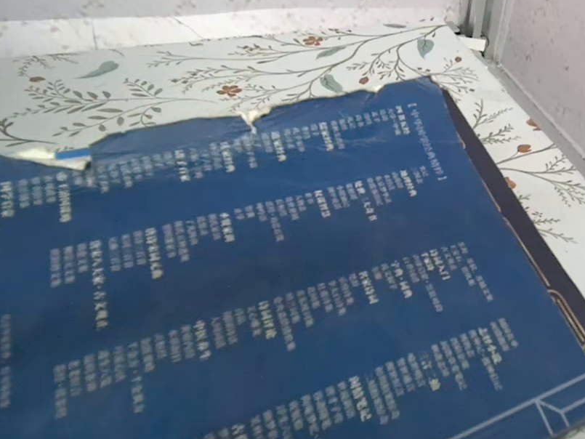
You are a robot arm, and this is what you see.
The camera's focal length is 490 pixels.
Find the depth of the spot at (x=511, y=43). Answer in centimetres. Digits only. 44.6
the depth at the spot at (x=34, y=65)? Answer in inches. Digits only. 16.2
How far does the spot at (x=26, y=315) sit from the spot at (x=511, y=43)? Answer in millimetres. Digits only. 449
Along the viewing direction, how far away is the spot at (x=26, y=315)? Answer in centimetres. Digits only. 15.0
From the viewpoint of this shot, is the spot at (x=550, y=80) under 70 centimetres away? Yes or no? yes
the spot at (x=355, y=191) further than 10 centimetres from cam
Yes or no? yes
